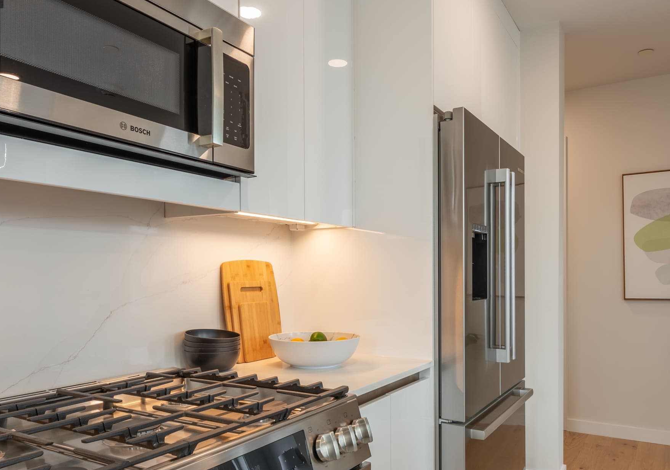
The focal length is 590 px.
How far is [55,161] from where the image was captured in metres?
1.14

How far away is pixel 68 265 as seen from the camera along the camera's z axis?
1.46 metres

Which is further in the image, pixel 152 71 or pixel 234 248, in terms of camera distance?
pixel 234 248

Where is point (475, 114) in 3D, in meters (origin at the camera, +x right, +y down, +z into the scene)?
(0.59, -0.50, 2.50)

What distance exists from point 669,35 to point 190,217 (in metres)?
3.05

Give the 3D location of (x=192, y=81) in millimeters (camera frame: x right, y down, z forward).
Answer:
(-327, -348, 1399)

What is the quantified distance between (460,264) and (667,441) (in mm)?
3010

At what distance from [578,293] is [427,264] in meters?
2.76

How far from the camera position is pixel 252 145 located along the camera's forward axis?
1529mm

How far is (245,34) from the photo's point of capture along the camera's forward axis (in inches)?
61.5

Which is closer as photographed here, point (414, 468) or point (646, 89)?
point (414, 468)

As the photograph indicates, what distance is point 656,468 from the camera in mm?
3394

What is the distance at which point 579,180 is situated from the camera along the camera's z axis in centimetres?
431

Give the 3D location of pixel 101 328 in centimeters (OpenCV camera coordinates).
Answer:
(-60, 24, 152)

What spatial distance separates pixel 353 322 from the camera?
2.12m

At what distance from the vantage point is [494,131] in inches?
107

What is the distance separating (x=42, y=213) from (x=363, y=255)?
1065 millimetres

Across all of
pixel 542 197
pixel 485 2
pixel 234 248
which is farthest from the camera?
pixel 542 197

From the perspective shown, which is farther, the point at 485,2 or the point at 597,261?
the point at 597,261

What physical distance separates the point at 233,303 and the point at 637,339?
330cm

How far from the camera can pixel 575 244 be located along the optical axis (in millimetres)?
4301

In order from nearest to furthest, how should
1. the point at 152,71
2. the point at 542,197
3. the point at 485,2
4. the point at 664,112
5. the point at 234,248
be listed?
the point at 152,71
the point at 234,248
the point at 485,2
the point at 542,197
the point at 664,112

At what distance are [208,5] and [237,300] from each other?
88 centimetres
